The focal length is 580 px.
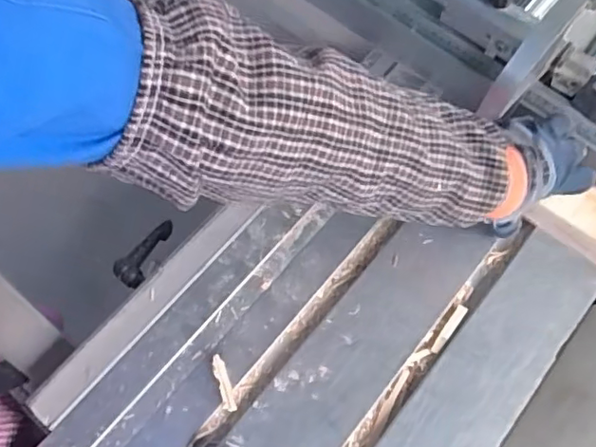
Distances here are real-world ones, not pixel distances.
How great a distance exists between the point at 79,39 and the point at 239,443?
382 millimetres

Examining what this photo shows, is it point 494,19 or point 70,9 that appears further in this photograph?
point 494,19

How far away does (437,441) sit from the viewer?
0.515m

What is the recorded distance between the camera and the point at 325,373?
1.780ft

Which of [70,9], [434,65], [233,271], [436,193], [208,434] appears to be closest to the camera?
[70,9]

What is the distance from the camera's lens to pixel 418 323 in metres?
0.555

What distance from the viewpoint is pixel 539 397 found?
1.743 feet

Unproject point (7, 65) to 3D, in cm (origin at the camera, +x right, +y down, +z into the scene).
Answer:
(-11.6, -6.3, 23.6)

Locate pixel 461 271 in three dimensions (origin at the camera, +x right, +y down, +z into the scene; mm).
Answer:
(162, 48, 575)

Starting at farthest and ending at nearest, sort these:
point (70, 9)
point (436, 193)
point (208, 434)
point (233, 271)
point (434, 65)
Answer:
point (434, 65), point (233, 271), point (208, 434), point (436, 193), point (70, 9)

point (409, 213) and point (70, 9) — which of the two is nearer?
point (70, 9)

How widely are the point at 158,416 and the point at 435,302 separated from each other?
0.915ft

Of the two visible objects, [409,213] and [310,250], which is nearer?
[409,213]

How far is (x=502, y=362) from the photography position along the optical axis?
21.31 inches

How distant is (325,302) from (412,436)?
14.8 cm

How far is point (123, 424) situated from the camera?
1.730 feet

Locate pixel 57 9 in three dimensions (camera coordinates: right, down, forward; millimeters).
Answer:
(-98, -87, 241)

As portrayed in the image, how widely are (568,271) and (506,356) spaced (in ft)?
0.387

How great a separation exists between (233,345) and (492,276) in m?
0.271

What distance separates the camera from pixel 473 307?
0.569 m

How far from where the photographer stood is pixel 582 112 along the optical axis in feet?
1.910

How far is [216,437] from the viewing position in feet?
1.697

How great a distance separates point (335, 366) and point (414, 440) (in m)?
0.095
